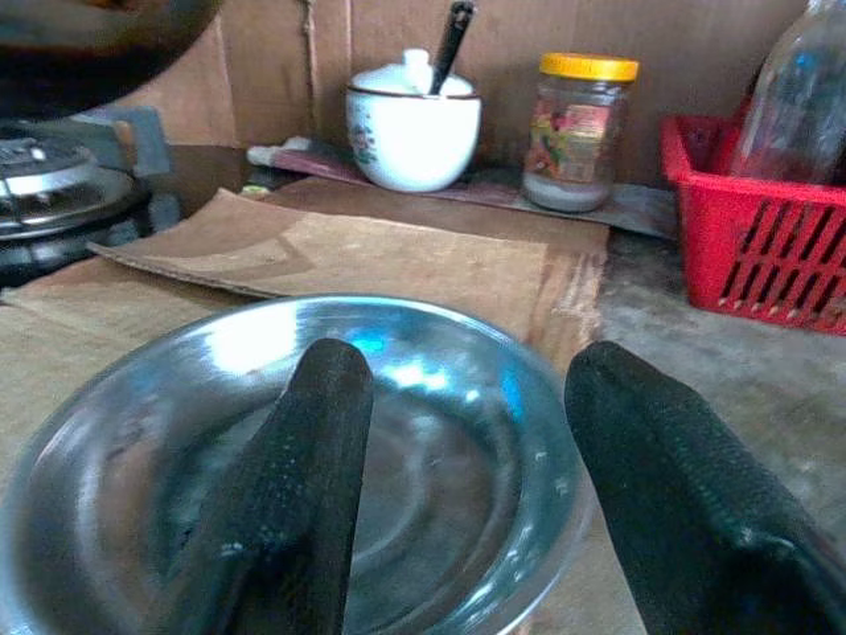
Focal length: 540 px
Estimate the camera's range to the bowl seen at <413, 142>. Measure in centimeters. 43.9 cm
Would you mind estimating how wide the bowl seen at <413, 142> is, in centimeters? 10.8 cm
